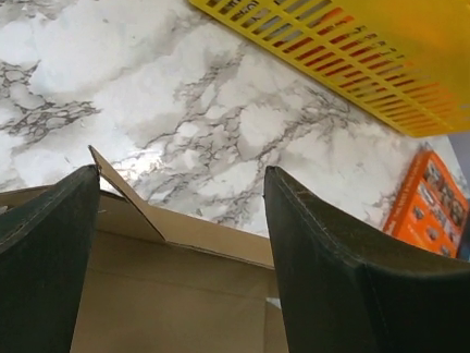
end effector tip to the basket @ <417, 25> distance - 31.1cm.
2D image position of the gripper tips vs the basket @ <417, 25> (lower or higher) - Lower.
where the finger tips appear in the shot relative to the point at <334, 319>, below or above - Above.
